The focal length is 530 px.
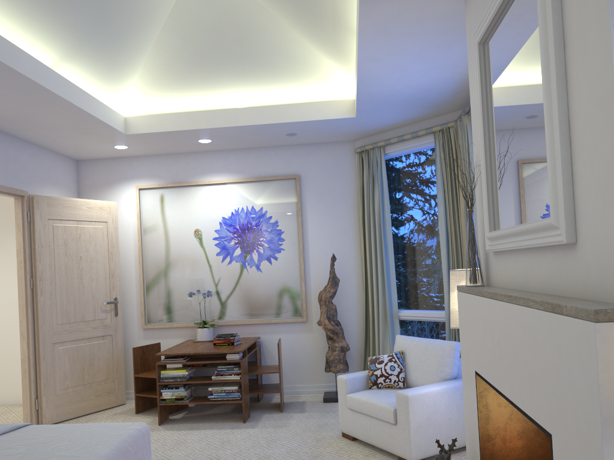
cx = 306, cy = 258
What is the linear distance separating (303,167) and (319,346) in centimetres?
179

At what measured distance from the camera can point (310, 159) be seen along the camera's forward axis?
17.4 feet

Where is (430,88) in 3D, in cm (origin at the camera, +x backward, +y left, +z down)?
(-381, -89, -122)

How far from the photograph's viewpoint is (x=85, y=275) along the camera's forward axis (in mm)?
4987

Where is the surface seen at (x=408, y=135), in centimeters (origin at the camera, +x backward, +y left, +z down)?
(-468, -90, -108)

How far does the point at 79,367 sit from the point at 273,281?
1963mm

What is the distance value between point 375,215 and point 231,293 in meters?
1.63

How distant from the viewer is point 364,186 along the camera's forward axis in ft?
16.7

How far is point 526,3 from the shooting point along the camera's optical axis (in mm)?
1664

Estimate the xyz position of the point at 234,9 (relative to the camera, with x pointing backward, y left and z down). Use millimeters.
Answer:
(-3891, 530, -1828)

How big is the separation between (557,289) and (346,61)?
3.01 m

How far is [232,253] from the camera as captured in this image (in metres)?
5.35

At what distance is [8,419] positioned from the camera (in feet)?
16.2

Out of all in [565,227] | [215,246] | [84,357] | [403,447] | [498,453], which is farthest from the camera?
[215,246]

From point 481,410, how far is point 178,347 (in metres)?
3.23

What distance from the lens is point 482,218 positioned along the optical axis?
7.88 feet

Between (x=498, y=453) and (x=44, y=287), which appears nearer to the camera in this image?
(x=498, y=453)

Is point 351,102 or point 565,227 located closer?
point 565,227

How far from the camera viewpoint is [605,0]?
1195 millimetres

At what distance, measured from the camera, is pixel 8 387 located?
218 inches

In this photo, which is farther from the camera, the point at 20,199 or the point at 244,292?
the point at 244,292

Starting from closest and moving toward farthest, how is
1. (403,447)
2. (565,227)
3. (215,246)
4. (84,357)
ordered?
(565,227) < (403,447) < (84,357) < (215,246)

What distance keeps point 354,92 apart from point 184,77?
1.43 m
